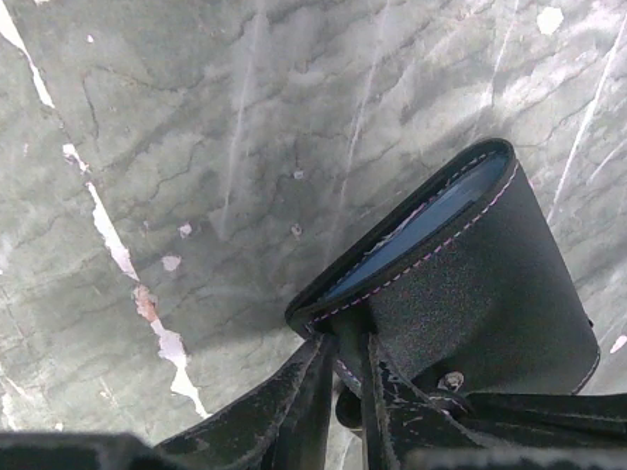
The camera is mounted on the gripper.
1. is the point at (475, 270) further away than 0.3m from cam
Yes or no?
no
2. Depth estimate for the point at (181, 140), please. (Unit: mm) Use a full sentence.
The distance between the lens and the point at (181, 140) is 119mm.
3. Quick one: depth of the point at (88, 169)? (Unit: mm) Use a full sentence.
The estimated depth of the point at (88, 169) from the camera is 115mm.
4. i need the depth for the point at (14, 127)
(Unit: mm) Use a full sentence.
The range from the camera to the point at (14, 127) is 107mm.
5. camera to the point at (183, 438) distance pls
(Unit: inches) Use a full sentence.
The estimated depth of the point at (183, 438) from the camera is 3.1in.
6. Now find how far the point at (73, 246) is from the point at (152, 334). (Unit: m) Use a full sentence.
From the point at (152, 334) to the point at (73, 246) it is 0.030m.
